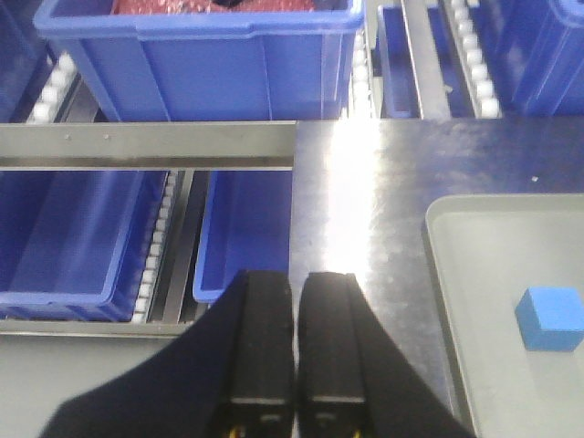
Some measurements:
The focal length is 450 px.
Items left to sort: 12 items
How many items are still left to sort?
There are 12 items left to sort.

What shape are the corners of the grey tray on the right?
The tray's corners are rounded.

The surface at <328, 173> is how far from the camera, in cm? Use a full sentence.
The surface at <328, 173> has a depth from the camera of 51.0 cm.

Guess how far the surface at <183, 134> is from the lens. Answer in cm. Use a full sentence.
Relative to the camera, the surface at <183, 134> sits at a depth of 62.2 cm.

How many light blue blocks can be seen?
Just one.

How far is the surface at <114, 219> from where the picture was taken, in cm? Use a full sentence.
The estimated depth of the surface at <114, 219> from the camera is 120.3 cm.

Tell me how far into the scene the shelf crossbar at <147, 147> sits, measured from the camera. Answer in cm. Use a full sentence.
Measured from the camera, the shelf crossbar at <147, 147> is 65.1 cm away.

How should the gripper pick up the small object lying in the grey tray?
Grip opposite sides gently from above.

